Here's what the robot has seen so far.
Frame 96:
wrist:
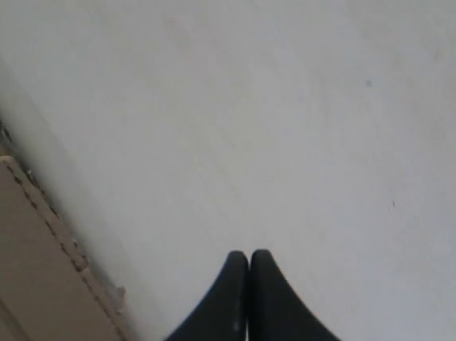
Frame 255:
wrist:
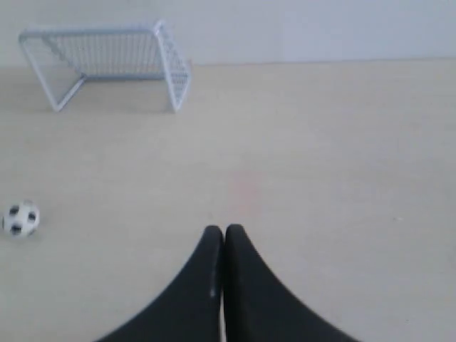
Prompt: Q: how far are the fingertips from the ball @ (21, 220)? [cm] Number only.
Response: 36.0

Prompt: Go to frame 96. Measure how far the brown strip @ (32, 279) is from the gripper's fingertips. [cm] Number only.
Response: 17.9

